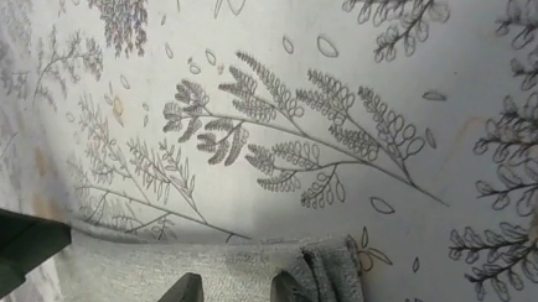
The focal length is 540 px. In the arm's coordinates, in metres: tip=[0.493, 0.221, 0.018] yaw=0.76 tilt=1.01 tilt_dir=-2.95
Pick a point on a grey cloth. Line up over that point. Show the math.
Grey cloth: pixel (109, 275)
Spot straight below the gripper: (275, 268)
Error right in the image ≈ -0.136 m
Error up in the image ≈ -0.063 m
Image right, in the arm's axes = (cos(yaw), sin(yaw)) = (cos(0.76), sin(0.76)) = (0.725, 0.689)
Image up, in the arm's axes = (-sin(yaw), cos(yaw)) = (-0.689, 0.725)
Move = error right × image right + error up × image up = -0.136 × (0.725, 0.689) + (-0.063) × (-0.689, 0.725) = (-0.055, -0.139) m
New position = tip + move = (0.493, 0.221) + (-0.055, -0.139) = (0.438, 0.082) m
Length of the move = √((-0.055)² + (-0.139)²) = 0.149 m
Lined up before moving (within 0.02 m)? 0.149 ≥ 0.02, so no
